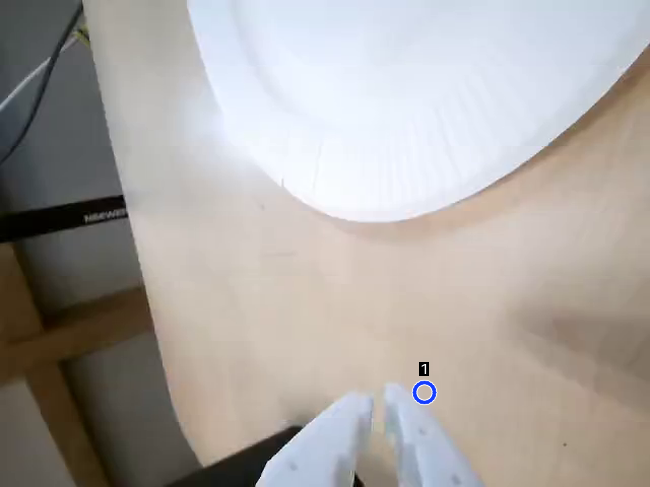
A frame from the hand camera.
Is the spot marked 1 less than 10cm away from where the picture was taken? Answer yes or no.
no
